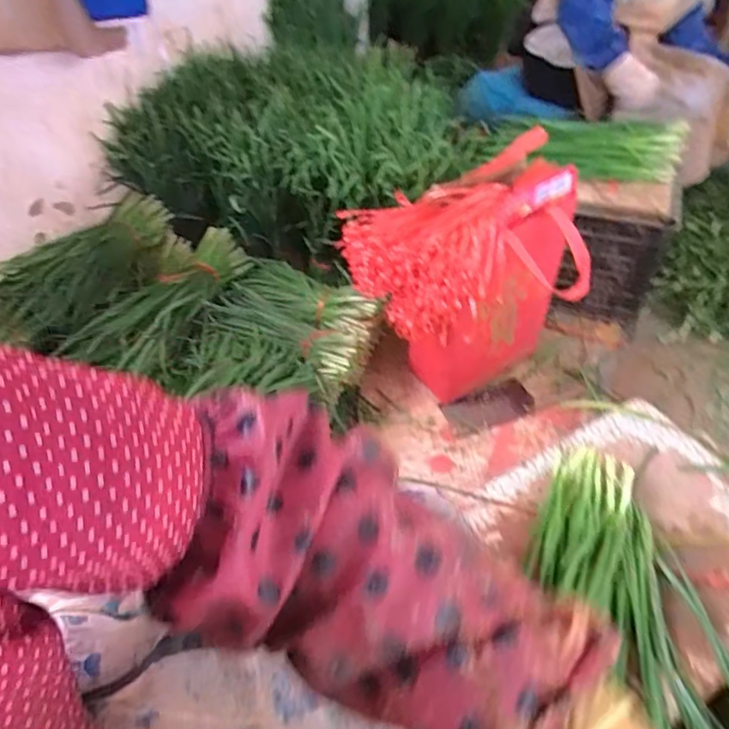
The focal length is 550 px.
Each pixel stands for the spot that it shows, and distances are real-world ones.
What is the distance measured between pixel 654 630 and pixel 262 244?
39.88 inches

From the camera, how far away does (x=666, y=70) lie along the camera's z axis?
119.5 centimetres

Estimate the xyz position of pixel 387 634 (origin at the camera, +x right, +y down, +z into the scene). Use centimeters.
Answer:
(0.9, 11.2, 22.6)

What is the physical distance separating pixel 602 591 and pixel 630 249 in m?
0.782

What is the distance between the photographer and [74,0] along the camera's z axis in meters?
0.849

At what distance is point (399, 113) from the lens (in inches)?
41.14

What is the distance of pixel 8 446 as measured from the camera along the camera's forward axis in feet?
0.594

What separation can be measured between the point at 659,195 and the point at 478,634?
1.121 m

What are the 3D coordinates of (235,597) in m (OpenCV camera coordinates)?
(-0.054, 0.097, 0.228)

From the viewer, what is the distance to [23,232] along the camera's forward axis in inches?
41.39

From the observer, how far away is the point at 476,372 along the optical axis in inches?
42.35

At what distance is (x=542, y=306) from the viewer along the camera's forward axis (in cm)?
108.1

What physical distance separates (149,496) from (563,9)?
1.407 meters

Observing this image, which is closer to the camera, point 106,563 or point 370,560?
point 106,563

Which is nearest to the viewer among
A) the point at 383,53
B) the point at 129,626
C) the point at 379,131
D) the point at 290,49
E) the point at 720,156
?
the point at 129,626

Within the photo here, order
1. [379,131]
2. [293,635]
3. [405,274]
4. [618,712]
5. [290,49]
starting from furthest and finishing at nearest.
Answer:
[290,49]
[379,131]
[405,274]
[293,635]
[618,712]

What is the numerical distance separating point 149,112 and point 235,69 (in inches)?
15.76

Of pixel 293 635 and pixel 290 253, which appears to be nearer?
pixel 293 635

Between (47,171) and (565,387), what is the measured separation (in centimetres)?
110.5

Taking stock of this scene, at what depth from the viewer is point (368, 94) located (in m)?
1.181

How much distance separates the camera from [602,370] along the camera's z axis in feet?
3.812

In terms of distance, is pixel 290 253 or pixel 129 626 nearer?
pixel 129 626

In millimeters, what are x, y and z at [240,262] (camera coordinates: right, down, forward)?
(-276, -228, 1214)
